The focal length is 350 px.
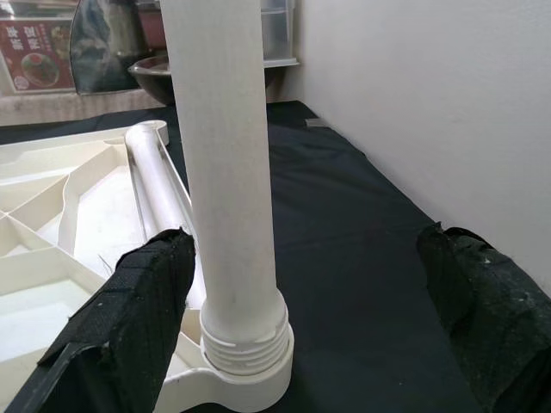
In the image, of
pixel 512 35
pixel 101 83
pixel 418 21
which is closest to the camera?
pixel 512 35

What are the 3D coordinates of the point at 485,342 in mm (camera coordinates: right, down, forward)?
(43, 29, 72)

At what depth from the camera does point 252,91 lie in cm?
13.5

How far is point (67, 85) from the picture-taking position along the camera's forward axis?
3.346 feet

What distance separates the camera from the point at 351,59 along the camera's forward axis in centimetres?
54.0

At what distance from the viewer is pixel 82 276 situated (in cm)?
27.0

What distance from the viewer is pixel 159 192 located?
0.363 metres

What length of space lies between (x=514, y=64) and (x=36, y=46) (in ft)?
3.739

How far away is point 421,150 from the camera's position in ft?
1.358

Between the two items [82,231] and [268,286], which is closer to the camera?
[268,286]

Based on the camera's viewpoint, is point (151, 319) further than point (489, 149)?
No

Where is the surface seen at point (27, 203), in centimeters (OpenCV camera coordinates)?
(-25.7, 0.0, 35.8)

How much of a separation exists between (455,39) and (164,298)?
383 mm

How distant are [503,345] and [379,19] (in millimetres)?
482

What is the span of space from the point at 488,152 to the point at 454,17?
13.9 cm

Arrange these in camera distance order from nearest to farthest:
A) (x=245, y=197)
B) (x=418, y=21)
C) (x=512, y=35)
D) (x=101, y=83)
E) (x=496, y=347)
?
1. (x=496, y=347)
2. (x=245, y=197)
3. (x=512, y=35)
4. (x=418, y=21)
5. (x=101, y=83)

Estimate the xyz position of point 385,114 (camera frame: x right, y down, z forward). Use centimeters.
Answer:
(15.0, -12.3, 47.4)

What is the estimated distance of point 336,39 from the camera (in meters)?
0.579

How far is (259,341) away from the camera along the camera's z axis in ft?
0.580

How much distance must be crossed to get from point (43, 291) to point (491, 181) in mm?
400

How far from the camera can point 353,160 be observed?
1.640 feet

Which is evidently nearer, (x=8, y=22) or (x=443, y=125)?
(x=443, y=125)

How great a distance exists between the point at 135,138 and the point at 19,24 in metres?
0.759
